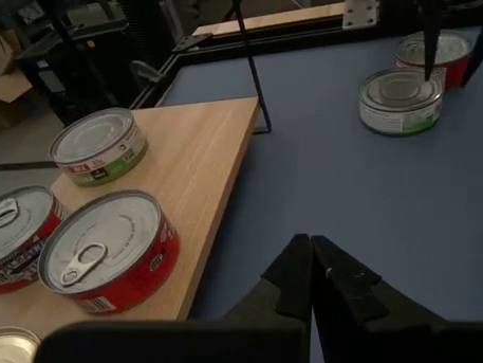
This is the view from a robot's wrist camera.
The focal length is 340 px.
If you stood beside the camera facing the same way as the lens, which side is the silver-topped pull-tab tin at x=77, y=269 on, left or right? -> Left
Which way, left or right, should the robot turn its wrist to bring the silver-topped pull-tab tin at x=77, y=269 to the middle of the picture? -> Left
